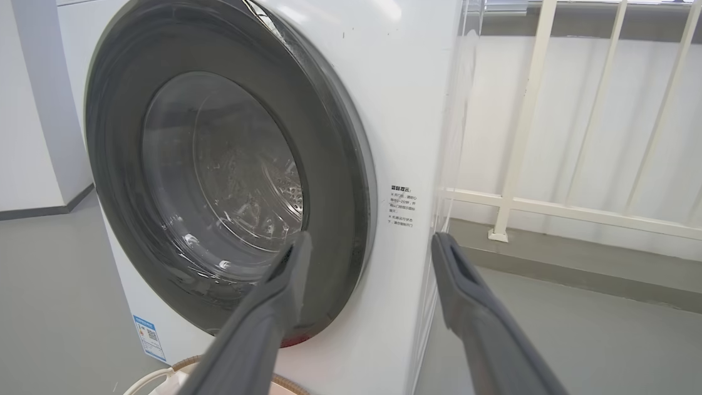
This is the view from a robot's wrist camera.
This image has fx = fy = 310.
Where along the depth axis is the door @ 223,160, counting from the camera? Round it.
48 centimetres

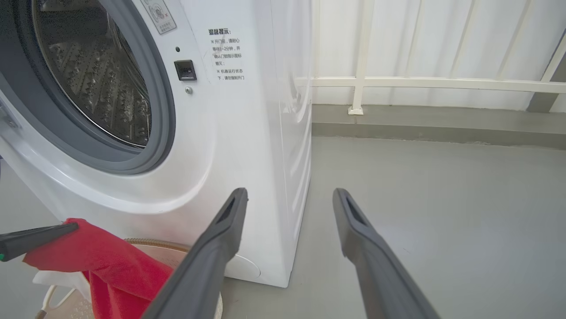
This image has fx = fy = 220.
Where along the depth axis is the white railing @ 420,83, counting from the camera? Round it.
98 centimetres

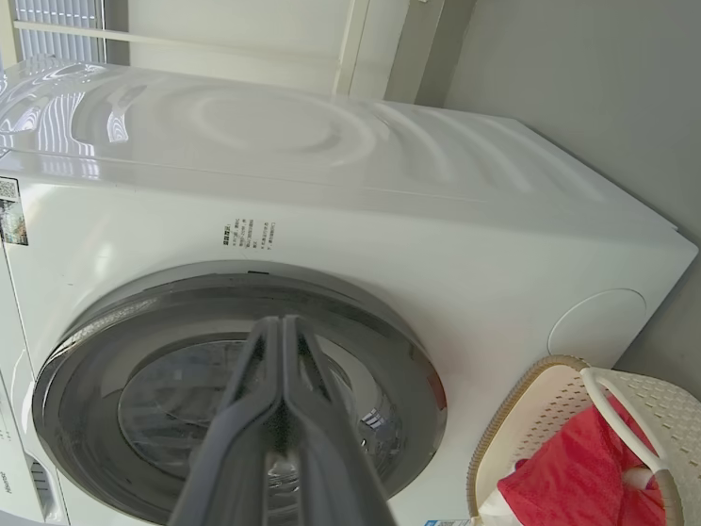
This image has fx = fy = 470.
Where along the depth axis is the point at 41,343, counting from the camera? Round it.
44 centimetres

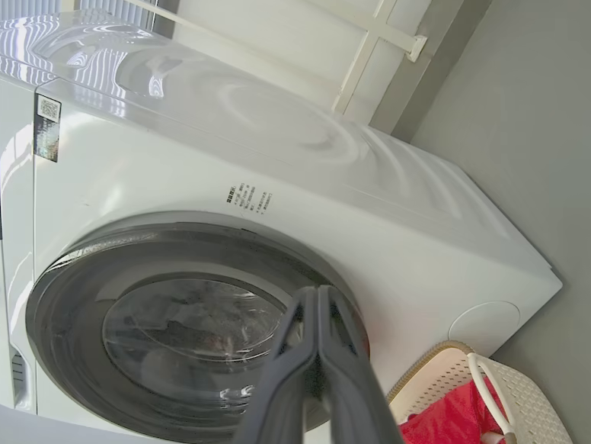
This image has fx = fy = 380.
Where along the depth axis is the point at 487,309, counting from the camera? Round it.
52 centimetres

